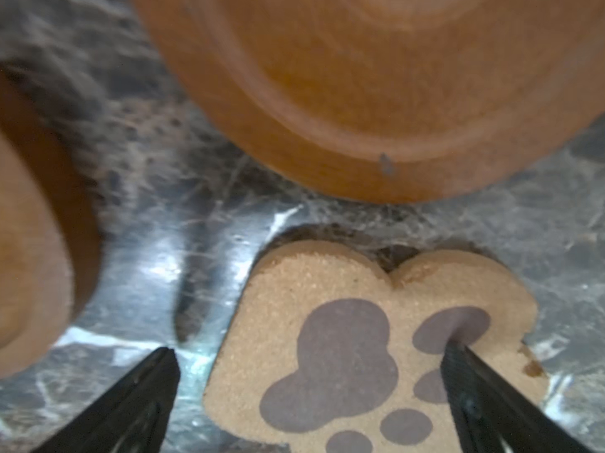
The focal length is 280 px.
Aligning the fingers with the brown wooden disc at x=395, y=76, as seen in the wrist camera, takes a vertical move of 3.3 inches up.
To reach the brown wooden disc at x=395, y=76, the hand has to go right.
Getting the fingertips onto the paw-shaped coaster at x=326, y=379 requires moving 0.3 inches right, 0.5 inches down and 0.1 inches forward.
